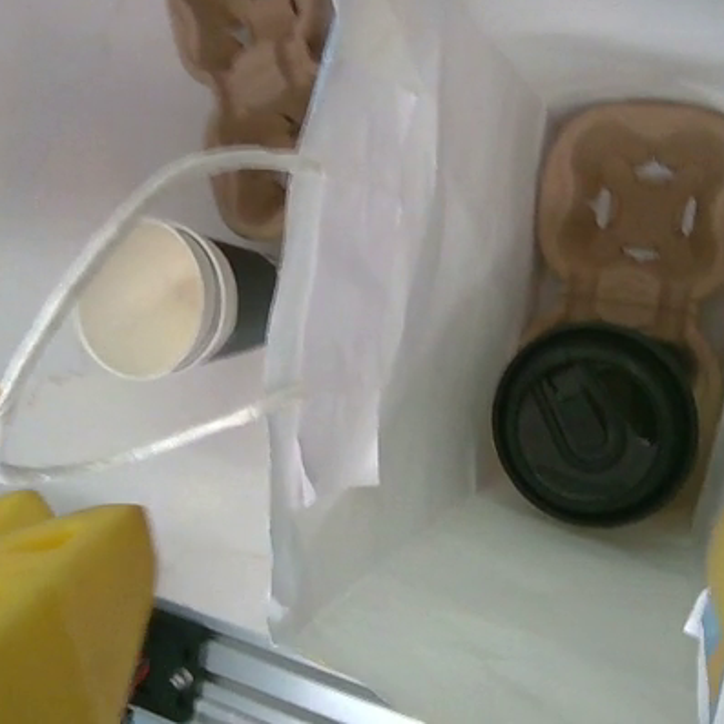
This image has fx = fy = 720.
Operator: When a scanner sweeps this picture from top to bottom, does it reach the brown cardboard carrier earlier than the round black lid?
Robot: Yes
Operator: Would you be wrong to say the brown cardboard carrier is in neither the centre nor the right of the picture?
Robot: Yes
